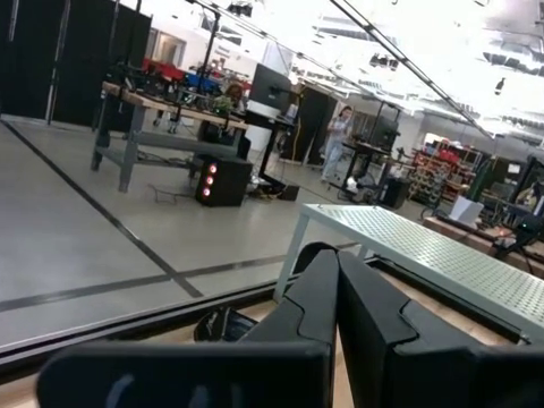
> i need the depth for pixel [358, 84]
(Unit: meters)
5.17
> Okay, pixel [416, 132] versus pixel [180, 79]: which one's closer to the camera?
pixel [180, 79]
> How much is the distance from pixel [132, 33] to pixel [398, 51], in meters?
3.43
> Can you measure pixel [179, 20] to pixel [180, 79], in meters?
1.37
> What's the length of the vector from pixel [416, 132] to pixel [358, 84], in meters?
1.09
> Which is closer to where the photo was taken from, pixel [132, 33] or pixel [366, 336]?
pixel [366, 336]
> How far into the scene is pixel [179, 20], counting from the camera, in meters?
4.57
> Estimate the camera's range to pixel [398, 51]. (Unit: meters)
4.91
